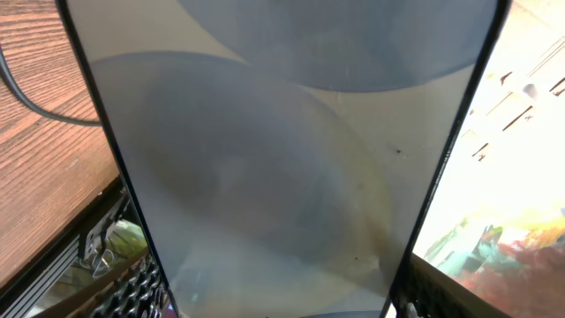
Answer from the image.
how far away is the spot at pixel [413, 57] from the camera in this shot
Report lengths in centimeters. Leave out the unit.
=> 6
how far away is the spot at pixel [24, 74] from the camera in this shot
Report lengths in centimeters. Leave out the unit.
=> 19
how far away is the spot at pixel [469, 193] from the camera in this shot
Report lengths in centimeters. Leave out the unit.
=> 105
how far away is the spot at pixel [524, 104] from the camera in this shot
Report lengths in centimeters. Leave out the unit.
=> 83
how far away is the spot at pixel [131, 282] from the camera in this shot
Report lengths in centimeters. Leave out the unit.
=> 7
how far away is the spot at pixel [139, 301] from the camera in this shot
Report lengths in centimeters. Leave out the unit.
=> 8
